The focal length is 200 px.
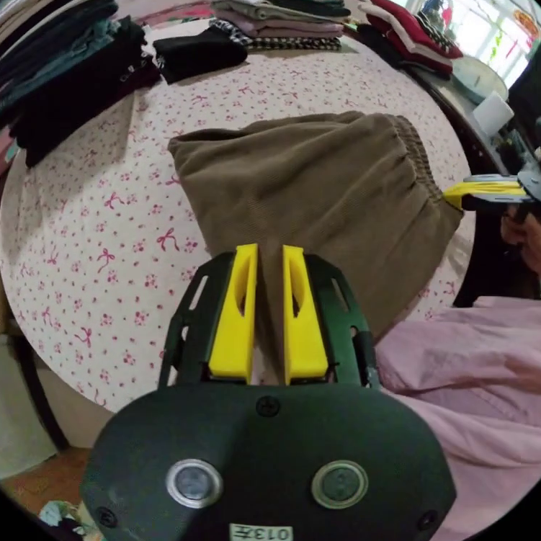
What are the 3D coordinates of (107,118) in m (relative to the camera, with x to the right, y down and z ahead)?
(-0.419, -0.373, 0.318)

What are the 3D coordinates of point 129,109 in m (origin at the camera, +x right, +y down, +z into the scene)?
(-0.355, -0.388, 0.326)

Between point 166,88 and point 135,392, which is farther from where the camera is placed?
point 166,88

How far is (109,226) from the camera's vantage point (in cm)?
27.5

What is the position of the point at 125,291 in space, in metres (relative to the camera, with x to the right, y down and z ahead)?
(-0.219, 0.036, 0.262)

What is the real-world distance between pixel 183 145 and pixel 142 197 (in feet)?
0.367

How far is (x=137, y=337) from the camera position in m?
0.253

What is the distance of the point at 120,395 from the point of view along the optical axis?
231 mm

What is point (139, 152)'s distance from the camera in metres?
0.306

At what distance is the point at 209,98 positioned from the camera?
34.7 centimetres

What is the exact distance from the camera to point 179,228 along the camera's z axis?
287 millimetres

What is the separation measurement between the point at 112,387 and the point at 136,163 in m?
0.397

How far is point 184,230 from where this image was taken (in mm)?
287

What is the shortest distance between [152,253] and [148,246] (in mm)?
15

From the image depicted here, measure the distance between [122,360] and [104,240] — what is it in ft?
0.640

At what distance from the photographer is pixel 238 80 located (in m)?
0.368

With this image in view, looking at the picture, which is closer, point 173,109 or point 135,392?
point 135,392

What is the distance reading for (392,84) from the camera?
0.443m

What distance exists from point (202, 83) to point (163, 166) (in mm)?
287

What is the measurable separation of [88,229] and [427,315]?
24.61 inches

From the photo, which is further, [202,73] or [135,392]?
[202,73]
